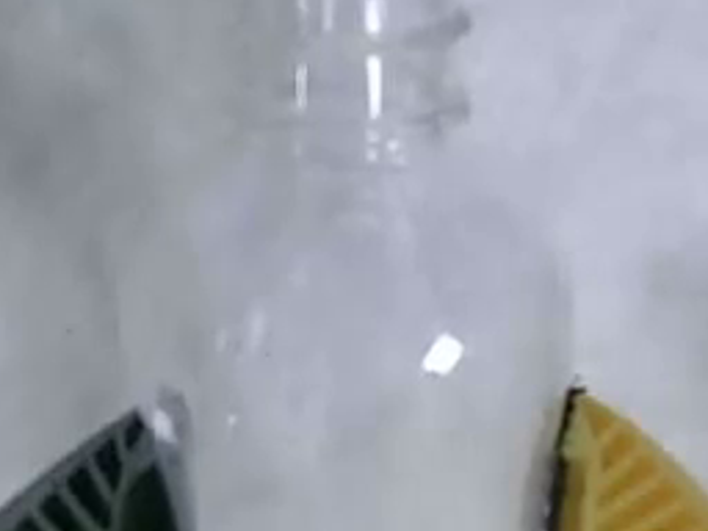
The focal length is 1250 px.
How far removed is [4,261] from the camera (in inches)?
5.96

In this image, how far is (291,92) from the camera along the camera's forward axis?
15.3cm

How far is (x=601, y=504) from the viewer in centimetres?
12.2

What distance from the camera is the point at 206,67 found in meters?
0.15

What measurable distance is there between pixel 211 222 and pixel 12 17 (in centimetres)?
3.4

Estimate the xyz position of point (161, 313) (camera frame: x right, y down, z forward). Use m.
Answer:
(-0.024, 0.006, 0.152)

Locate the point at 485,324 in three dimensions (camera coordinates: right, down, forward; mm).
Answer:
(16, 7, 153)

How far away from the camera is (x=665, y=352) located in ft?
0.55

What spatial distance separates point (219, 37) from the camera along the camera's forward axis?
0.15 m

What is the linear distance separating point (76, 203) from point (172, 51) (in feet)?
0.07

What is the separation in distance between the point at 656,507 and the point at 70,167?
80mm

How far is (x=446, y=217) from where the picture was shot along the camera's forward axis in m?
0.15

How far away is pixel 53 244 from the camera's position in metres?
0.15

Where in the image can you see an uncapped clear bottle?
(349, 366)
